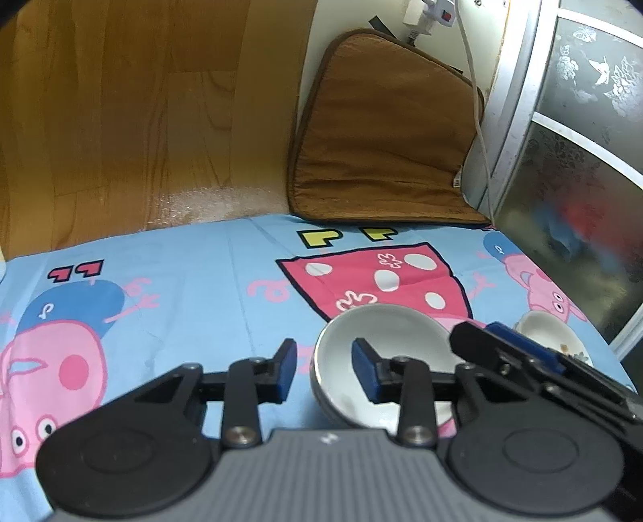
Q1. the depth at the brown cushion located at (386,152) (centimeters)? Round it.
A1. Depth: 46 centimeters.

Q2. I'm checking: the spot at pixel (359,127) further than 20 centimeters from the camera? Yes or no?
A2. yes

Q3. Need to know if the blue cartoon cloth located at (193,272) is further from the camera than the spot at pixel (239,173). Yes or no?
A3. no

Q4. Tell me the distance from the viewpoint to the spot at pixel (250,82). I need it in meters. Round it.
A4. About 0.32 meters.

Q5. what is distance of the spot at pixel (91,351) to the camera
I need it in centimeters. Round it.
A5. The depth is 18 centimeters.

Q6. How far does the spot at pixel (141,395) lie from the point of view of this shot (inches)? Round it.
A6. Looks like 3 inches.

